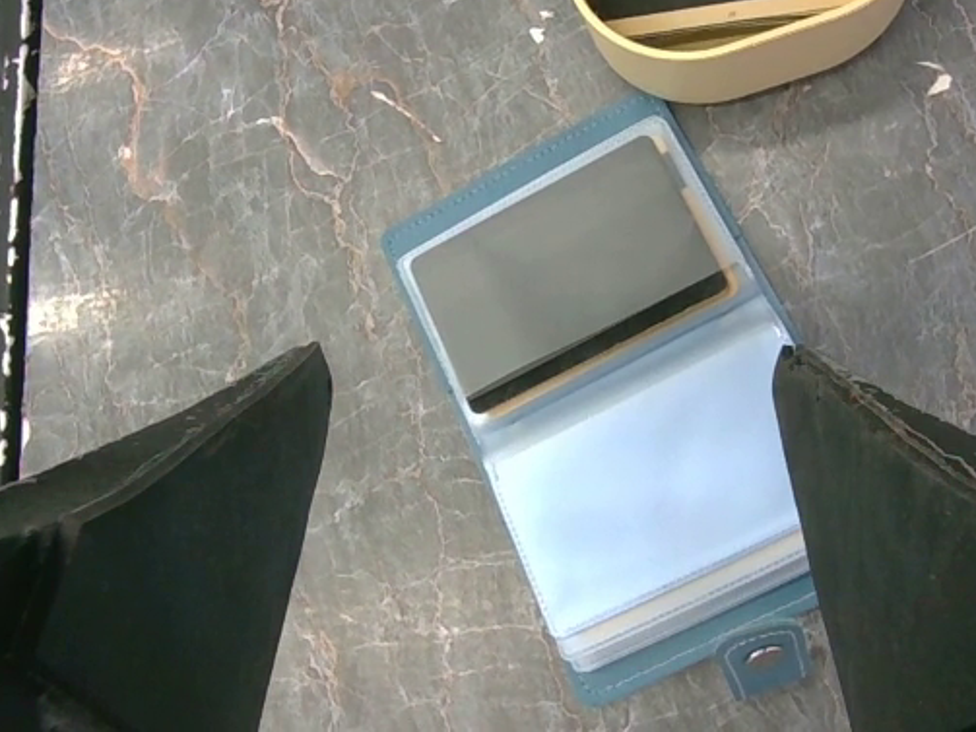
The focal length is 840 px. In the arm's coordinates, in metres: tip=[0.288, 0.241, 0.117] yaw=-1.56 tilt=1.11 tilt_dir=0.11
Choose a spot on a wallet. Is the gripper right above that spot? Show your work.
Wallet: pixel (600, 315)
Where the gripper would land: (624, 397)
Error right in the image ≈ -0.007 m
Error up in the image ≈ 0.024 m
Image right, in the arm's axes = (cos(yaw), sin(yaw)) = (cos(-1.56), sin(-1.56)) = (0.011, -1.000)
Image up, in the arm's axes = (-sin(yaw), cos(yaw)) = (1.000, 0.011)
Move = error right · image right + error up · image up = -0.007 · (0.011, -1.000) + 0.024 · (1.000, 0.011) = (0.024, 0.007) m
Target = tip + move = (0.288, 0.241) + (0.024, 0.007) = (0.312, 0.248) m
Length of the move = √(0.024² + 0.007²) = 0.025 m
Lined up (within 0.02 m)? 0.025 ≥ 0.02, so no
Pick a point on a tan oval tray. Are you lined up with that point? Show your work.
Tan oval tray: pixel (697, 76)
Where the gripper would land: (624, 397)
Error right in the image ≈ 0.025 m
Error up in the image ≈ 0.092 m
Image right, in the arm's axes = (cos(yaw), sin(yaw)) = (cos(-1.56), sin(-1.56)) = (0.011, -1.000)
Image up, in the arm's axes = (-sin(yaw), cos(yaw)) = (1.000, 0.011)
Move = error right · image right + error up · image up = 0.025 · (0.011, -1.000) + 0.092 · (1.000, 0.011) = (0.092, -0.024) m
Target = tip + move = (0.288, 0.241) + (0.092, -0.024) = (0.380, 0.217) m
Length of the move = √(0.092² + (-0.024)²) = 0.095 m
Lined up (within 0.02 m)? 0.095 ≥ 0.02, so no
